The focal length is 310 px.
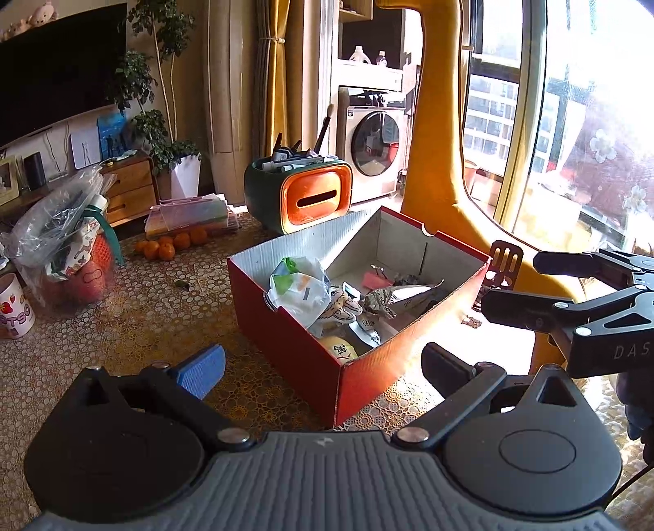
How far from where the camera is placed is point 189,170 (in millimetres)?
1642

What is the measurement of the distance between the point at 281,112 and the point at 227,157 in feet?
1.402

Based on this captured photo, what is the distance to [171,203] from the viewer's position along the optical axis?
25.81 inches

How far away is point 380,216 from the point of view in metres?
0.512

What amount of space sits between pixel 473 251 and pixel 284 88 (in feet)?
5.155

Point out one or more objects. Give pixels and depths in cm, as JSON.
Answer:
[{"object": "white plastic bag", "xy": [301, 290], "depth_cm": 34.6}, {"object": "red cardboard box", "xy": [368, 368], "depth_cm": 25.9}, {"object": "bagged red basket", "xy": [70, 253], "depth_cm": 38.1}, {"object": "brown slotted clip", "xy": [505, 262], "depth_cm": 43.6}, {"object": "crumpled foil packet", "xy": [388, 298], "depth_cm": 37.2}]

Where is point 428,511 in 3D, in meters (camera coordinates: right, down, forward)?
(0.018, 0.040, 0.037)

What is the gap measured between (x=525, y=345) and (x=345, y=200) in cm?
46.4

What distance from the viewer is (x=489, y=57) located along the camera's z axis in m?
1.859

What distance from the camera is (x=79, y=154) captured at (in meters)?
1.349

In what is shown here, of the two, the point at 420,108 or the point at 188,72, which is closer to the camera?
the point at 420,108

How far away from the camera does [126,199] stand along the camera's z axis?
144.0 centimetres

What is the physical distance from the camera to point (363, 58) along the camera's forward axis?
184.3cm

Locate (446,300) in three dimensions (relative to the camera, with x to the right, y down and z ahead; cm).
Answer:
(13.1, 3.0, 30.8)

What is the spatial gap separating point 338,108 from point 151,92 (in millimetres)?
1149

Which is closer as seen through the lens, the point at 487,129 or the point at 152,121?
the point at 152,121

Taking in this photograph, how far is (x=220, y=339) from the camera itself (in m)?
0.395
